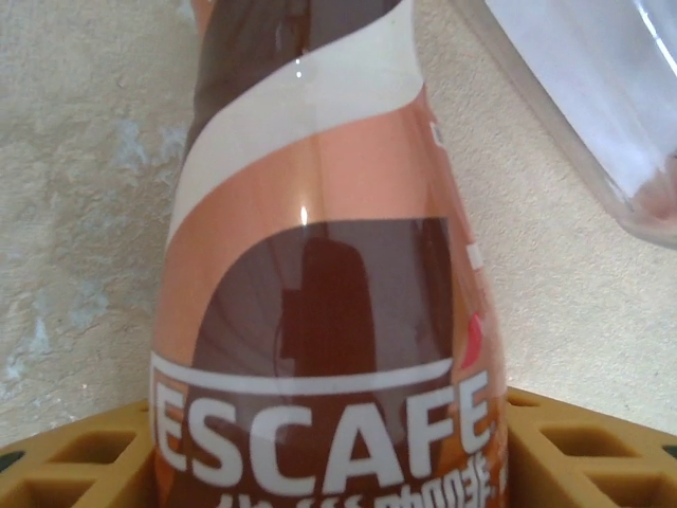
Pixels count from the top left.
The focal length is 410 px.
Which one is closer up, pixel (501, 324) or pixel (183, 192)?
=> That would be pixel (183, 192).
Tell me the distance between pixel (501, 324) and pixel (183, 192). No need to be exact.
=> Around 9 centimetres, point to point.
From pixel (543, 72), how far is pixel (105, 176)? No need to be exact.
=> About 11 centimetres apart.
